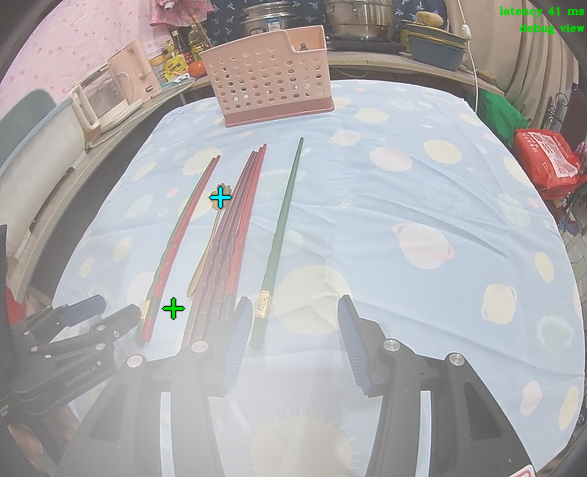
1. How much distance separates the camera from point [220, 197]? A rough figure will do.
217 millimetres.
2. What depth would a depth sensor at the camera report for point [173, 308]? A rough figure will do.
162 millimetres.
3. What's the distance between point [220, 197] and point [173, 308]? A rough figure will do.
116 millimetres.
